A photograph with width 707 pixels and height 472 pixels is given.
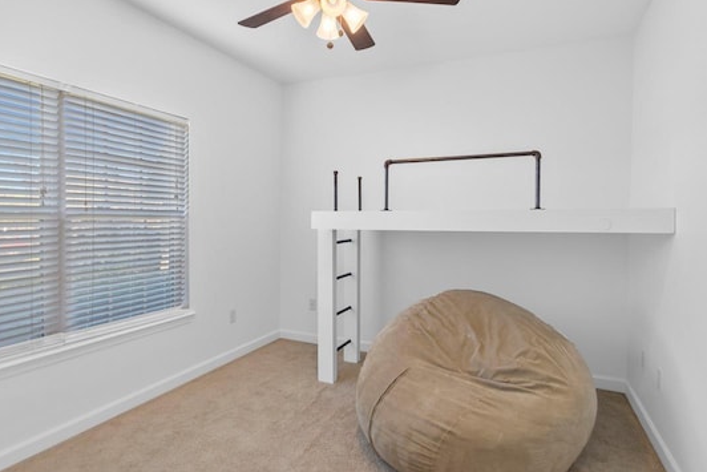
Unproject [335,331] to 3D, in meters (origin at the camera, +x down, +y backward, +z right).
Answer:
(0.73, -3.02, -0.14)

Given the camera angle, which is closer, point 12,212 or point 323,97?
point 12,212

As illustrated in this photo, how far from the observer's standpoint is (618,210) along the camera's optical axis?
2135 millimetres

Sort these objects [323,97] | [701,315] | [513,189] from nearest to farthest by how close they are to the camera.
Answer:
[701,315], [513,189], [323,97]

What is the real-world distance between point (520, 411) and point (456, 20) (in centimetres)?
241

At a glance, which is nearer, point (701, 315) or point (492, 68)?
point (701, 315)

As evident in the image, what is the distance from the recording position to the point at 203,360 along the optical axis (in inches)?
125

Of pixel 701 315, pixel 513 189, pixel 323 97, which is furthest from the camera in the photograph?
pixel 323 97

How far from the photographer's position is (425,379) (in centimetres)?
195

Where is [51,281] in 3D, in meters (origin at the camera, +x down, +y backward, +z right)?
(0.25, -2.19, -1.67)

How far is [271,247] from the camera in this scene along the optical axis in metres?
3.93

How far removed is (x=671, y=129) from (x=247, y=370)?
326cm

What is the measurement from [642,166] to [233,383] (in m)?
3.24

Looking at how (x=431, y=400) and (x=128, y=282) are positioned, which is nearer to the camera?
(x=431, y=400)

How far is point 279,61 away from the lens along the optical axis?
133 inches

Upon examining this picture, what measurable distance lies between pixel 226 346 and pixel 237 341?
0.44ft

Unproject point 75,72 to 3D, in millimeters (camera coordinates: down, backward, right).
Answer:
(-936, -2228, -1590)

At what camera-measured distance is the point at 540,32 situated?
2.78 metres

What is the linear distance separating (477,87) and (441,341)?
2129 millimetres

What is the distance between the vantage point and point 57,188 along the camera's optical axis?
2190 millimetres

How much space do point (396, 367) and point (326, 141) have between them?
7.93 ft

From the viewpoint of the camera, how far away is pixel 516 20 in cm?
262

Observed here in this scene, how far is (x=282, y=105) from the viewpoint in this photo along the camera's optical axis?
3994mm
